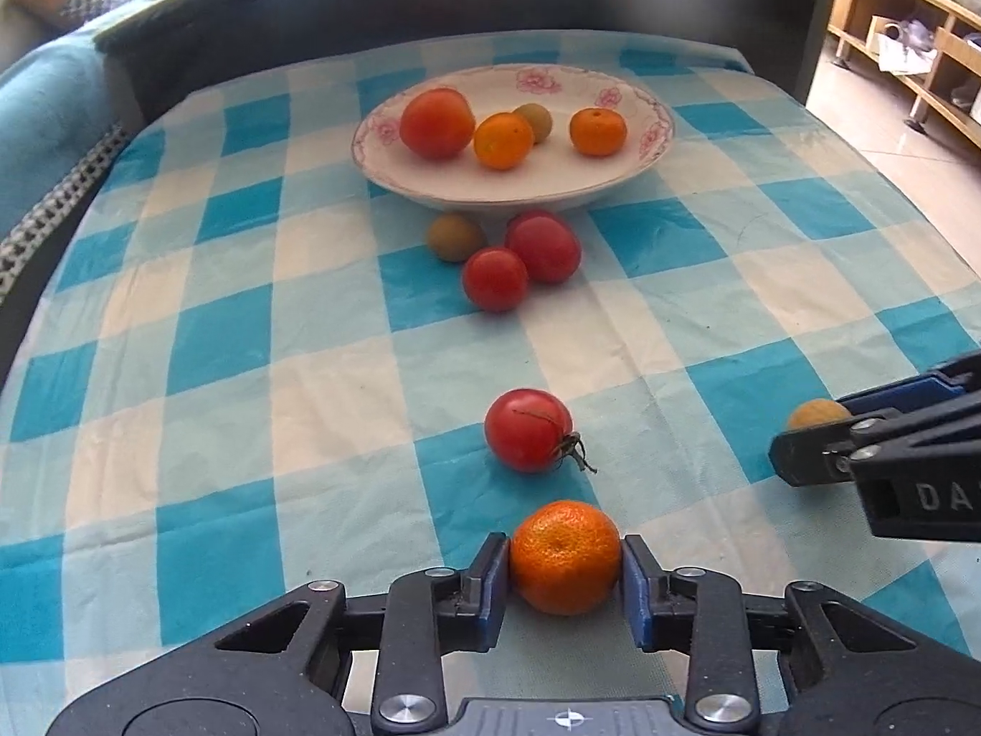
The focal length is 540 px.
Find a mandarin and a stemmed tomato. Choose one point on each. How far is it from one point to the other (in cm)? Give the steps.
Mandarin: pixel (564, 555), depth ~ 13.6 cm
Stemmed tomato: pixel (528, 427), depth ~ 17.3 cm
Gap in the image plane ~ 3.5 cm
Depth gap = 17.3 - 13.6 = 3.7 cm
Straight-line distance = sqrt(gap in the image plane**2 + depth gap**2) = sqrt(3.5**2 + 3.7**2) = 5.1 cm
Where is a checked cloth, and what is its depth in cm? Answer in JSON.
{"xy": [234, 341], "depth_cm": 21.1}
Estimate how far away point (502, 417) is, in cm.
17.5
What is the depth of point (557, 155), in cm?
28.9
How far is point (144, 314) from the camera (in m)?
0.22
